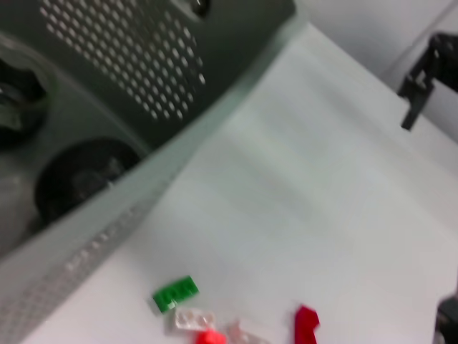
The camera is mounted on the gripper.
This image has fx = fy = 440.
grip width for the green block located at 182,289 (mm) ... 14
the green block located at 182,289 end-to-end length (mm) ... 31
